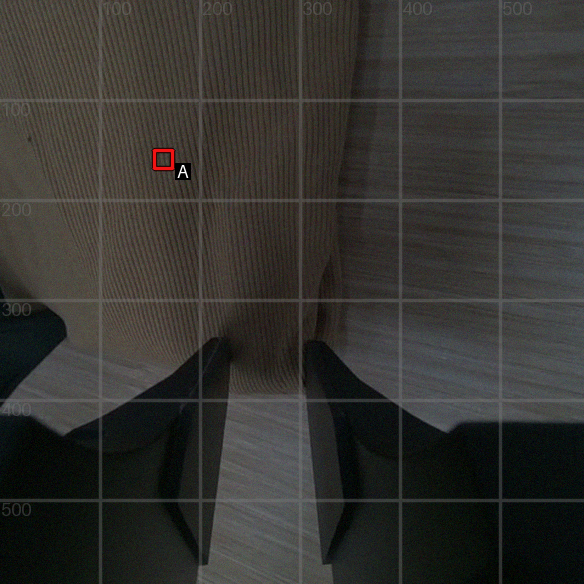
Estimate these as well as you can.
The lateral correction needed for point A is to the left.
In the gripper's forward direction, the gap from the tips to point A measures 1.1 inches.
